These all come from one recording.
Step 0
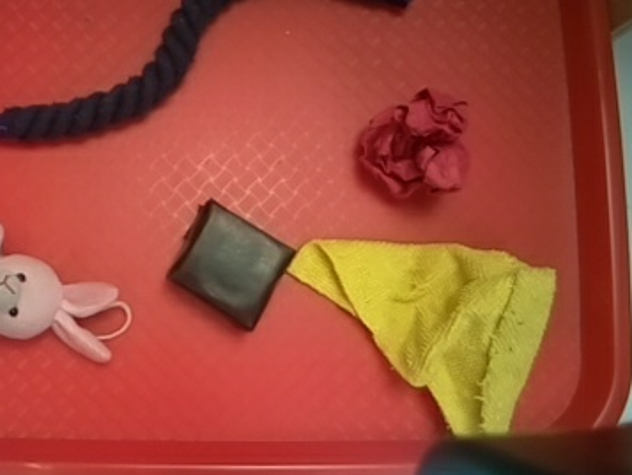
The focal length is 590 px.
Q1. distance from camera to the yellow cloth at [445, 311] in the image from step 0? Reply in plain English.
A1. It's 27.1 cm away.

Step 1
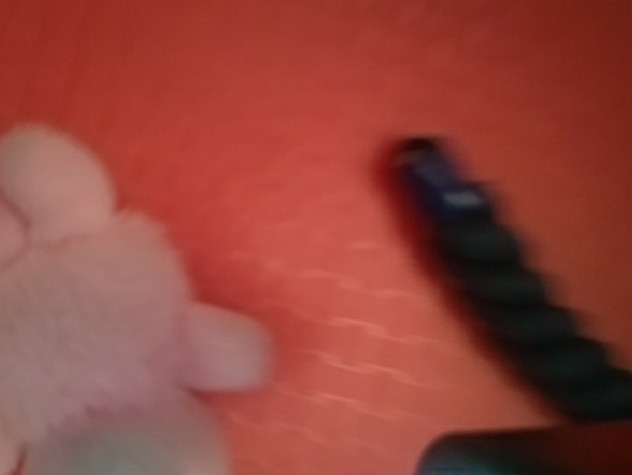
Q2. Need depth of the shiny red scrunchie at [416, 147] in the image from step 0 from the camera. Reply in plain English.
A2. It's roughly 26.4 cm from the lens.

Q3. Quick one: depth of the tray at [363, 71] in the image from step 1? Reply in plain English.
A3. The depth is 12.4 cm.

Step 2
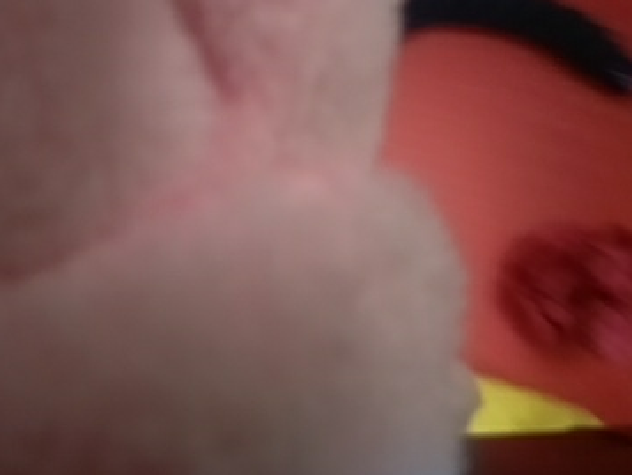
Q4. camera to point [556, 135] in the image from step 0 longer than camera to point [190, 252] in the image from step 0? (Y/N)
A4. Y.

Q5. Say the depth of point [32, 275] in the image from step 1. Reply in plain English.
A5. Point [32, 275] in the image from step 1 sits about 7.7 cm away.

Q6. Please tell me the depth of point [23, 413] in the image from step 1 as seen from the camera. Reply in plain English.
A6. The camera is 7.6 cm from point [23, 413] in the image from step 1.

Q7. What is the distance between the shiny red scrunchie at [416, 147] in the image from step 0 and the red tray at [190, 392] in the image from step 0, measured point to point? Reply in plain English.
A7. Roughly 14.3 cm.

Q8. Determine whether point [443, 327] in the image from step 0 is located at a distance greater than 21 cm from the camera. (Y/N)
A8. Y.

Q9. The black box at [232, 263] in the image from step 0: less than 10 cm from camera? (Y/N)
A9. N.

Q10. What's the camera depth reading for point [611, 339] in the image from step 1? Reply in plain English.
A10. Roughly 13.7 cm from the viewpoint.

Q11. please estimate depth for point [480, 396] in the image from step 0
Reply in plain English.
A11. 26.6 cm from the camera.

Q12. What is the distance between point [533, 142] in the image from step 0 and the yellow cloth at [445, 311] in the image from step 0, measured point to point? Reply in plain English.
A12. That's roughly 9.3 cm.

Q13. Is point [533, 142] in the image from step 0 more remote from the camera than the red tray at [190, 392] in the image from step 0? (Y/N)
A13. Y.

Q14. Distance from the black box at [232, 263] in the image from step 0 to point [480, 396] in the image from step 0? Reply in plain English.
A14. Close to 12.4 cm.

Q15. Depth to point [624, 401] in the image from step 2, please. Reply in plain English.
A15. It's roughly 22.8 cm from the lens.

